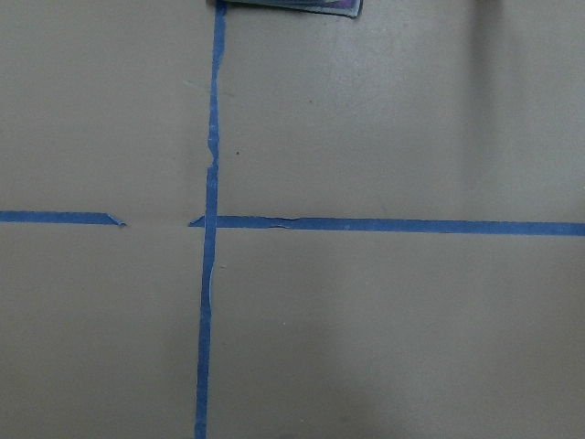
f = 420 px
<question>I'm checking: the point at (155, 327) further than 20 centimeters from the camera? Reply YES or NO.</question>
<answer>YES</answer>
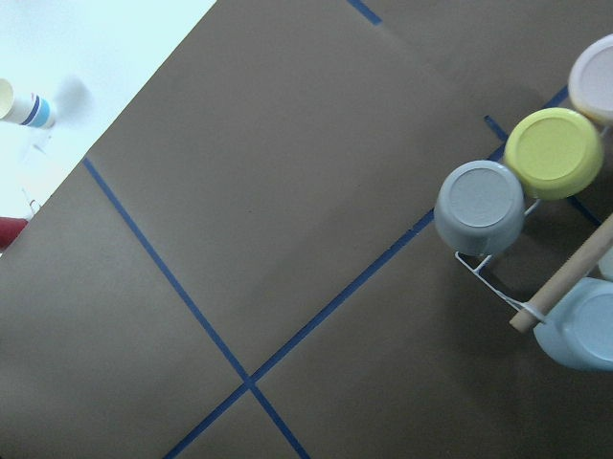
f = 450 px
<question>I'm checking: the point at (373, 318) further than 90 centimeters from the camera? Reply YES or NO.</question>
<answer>NO</answer>
